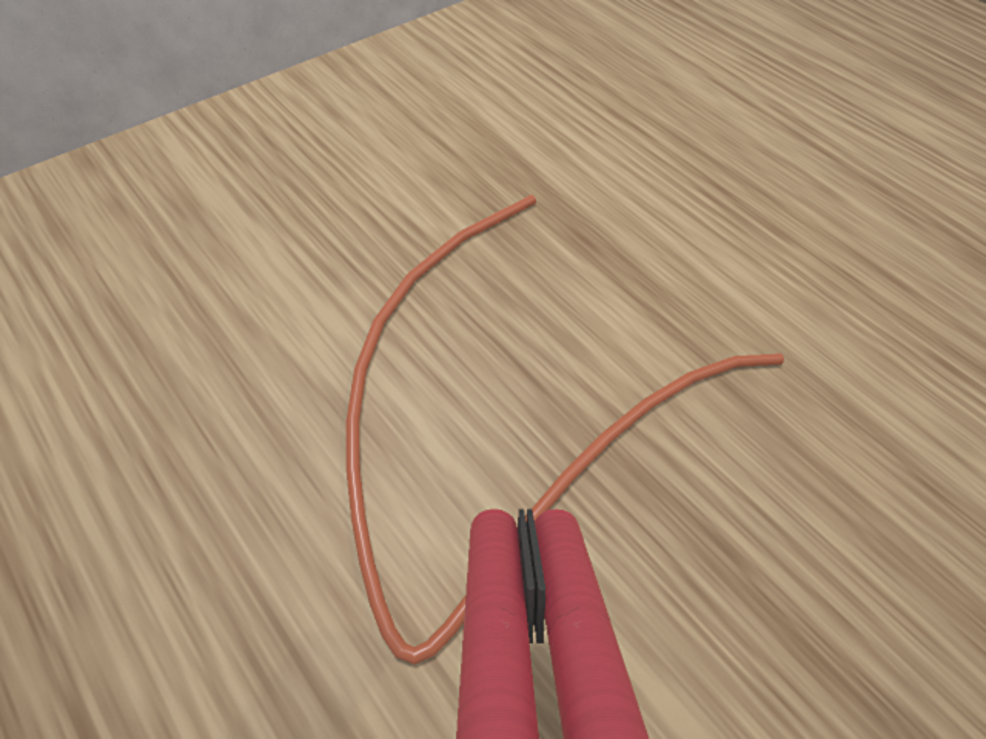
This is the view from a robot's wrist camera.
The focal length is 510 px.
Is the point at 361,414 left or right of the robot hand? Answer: left
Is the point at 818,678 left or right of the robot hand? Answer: right
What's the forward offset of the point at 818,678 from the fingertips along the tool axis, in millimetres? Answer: 38 mm
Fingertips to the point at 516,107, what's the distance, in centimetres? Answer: 30.6 cm
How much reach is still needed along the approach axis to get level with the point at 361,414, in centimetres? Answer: 9.9 cm
